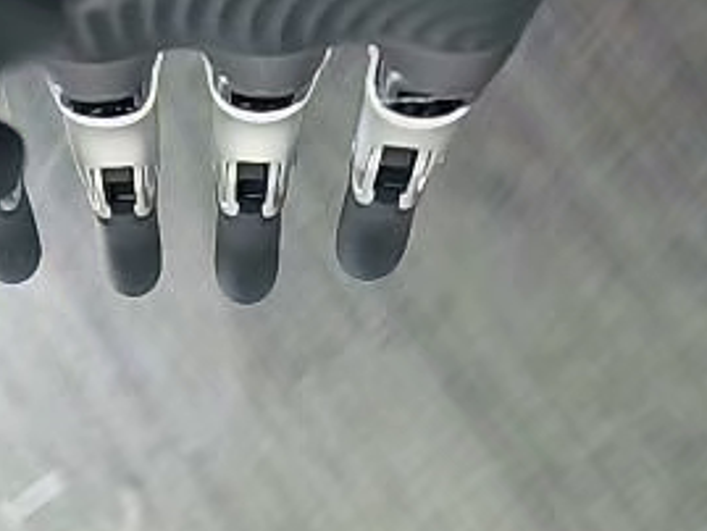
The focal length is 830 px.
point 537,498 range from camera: 79.5 cm
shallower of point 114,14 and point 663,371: point 114,14
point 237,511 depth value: 107.5 cm
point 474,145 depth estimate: 74.3 cm
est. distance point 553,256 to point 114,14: 67.3 cm
